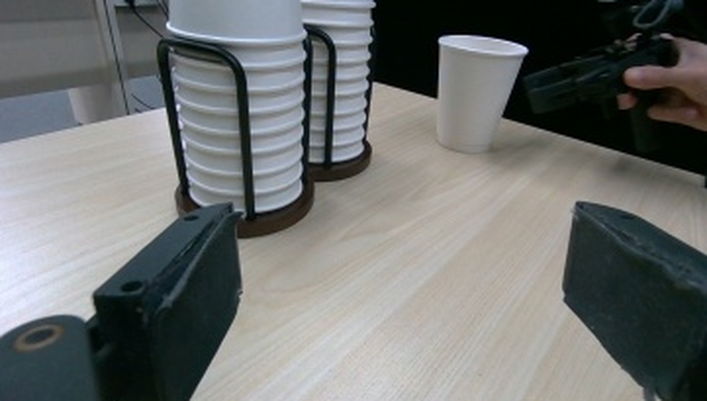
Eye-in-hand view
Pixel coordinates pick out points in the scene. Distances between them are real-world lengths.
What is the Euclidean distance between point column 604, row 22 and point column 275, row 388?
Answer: 43.6 cm
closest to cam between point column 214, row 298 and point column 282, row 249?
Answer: point column 214, row 298
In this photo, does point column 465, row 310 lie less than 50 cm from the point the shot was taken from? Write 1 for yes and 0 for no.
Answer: 1
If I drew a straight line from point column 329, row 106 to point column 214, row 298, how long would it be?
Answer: 27.8 cm
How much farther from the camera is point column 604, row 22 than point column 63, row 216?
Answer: 8.9 cm
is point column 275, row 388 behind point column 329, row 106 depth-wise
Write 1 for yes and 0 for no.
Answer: 0
